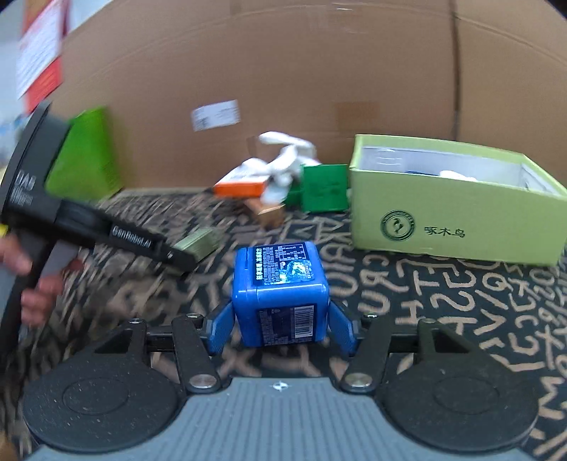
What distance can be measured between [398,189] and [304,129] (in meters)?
0.221

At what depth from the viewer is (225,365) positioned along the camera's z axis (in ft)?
0.527

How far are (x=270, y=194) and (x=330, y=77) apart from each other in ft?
0.662

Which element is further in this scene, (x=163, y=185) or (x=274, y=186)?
(x=163, y=185)

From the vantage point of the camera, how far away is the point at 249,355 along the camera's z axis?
16.7cm

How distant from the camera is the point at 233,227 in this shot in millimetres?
327

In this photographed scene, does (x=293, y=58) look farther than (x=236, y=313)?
Yes

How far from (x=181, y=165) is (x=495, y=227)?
0.501 m

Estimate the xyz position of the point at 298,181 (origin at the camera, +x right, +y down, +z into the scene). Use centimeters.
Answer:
(2.5, -7.9, 34.8)

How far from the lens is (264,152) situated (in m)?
0.419

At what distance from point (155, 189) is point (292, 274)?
483 mm

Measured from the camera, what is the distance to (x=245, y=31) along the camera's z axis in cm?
31.1

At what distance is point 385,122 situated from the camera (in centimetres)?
34.7

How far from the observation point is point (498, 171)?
0.286 metres

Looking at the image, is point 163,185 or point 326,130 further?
point 163,185

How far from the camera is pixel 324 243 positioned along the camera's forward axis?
11.04 inches

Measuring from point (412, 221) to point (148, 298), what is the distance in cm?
25.9

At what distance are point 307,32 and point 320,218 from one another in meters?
0.279

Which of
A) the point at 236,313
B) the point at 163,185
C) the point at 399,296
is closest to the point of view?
the point at 236,313

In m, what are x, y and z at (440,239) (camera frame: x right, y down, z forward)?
(0.158, -0.001, 0.226)

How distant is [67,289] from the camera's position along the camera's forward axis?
0.758ft

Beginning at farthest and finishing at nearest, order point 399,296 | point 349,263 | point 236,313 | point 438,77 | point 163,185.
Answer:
1. point 163,185
2. point 438,77
3. point 349,263
4. point 399,296
5. point 236,313

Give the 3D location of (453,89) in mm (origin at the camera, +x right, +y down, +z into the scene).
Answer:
(260, -226, 284)
